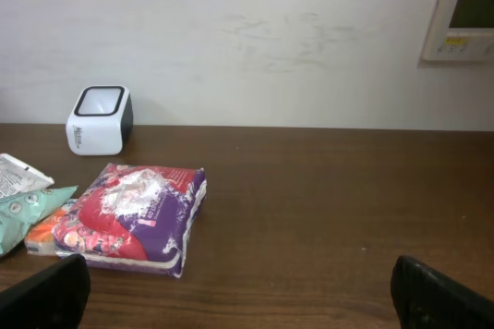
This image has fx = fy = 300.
Does the red-and-purple pack measure wider than 6.7 centimetres across?
Yes
camera to the red-and-purple pack distance pls
(Unit: cm)
27.5 centimetres
